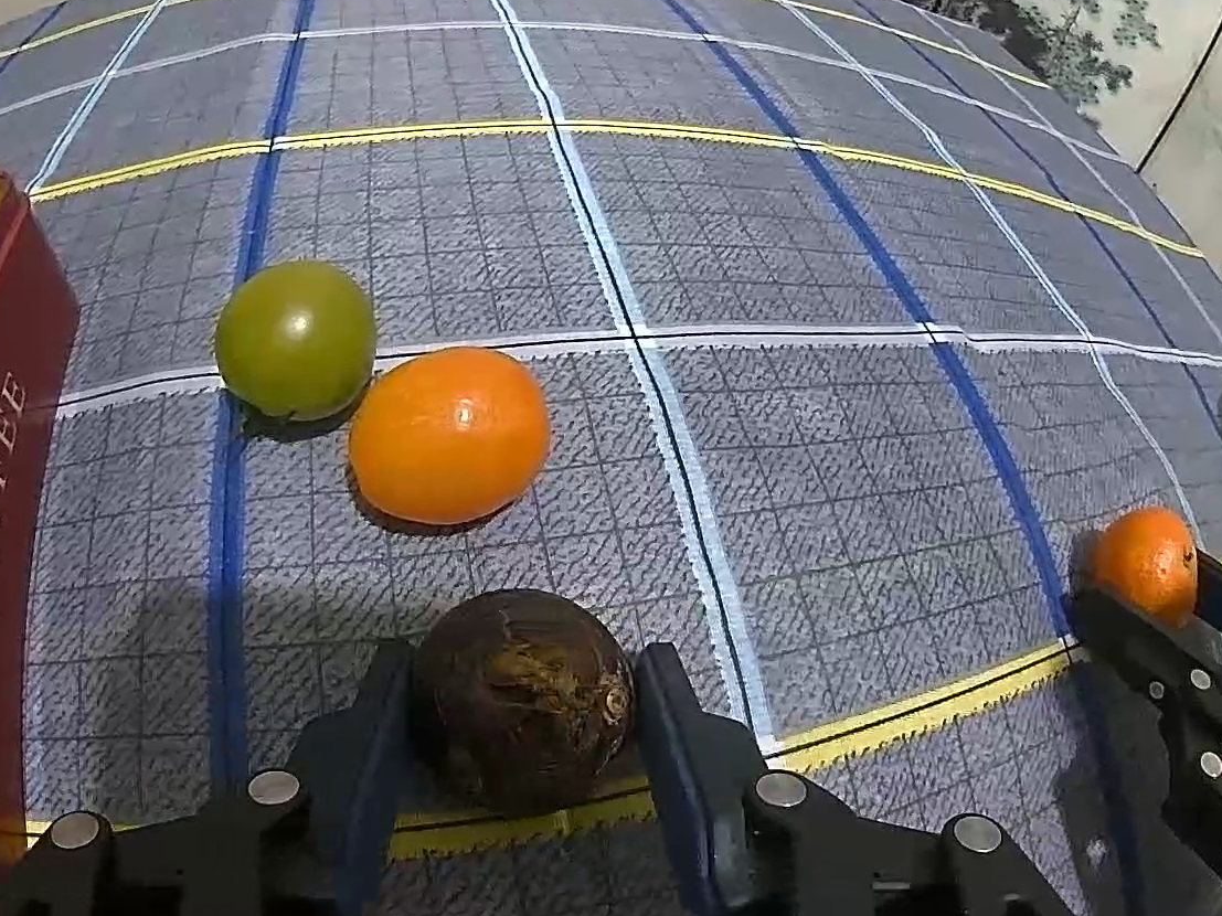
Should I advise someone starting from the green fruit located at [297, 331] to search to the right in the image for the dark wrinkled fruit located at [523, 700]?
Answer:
Yes
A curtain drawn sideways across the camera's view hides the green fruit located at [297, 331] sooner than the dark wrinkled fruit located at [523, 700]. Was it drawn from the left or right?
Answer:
Left
